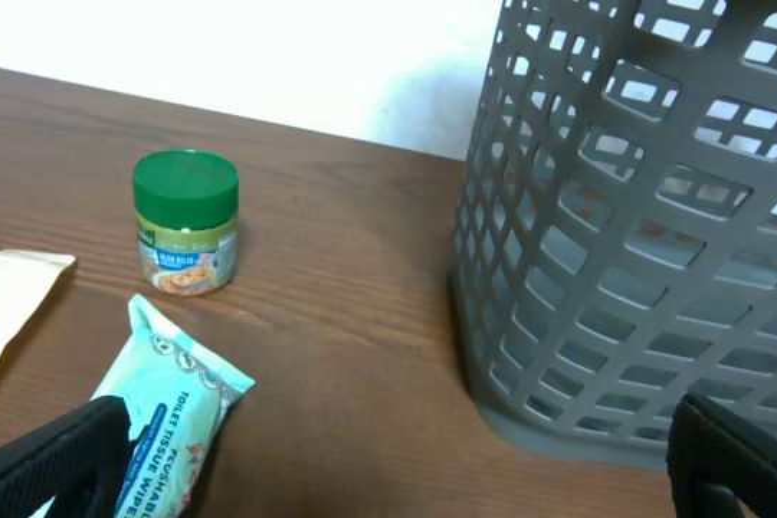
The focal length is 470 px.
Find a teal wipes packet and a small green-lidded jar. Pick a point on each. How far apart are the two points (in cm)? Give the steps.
Teal wipes packet: at (179, 386), depth ≈ 22.4 cm
Small green-lidded jar: at (186, 179), depth ≈ 29.7 cm
Difference in the image plane ≈ 11.5 cm
Depth difference = 29.7 − 22.4 = 7.3 cm
Total distance = √(difference in the image plane² + depth difference²) = √(11.5² + 7.3²) = 13.6 cm
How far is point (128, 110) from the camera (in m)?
0.551
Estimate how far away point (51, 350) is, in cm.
27.7
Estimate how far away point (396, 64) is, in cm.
55.1
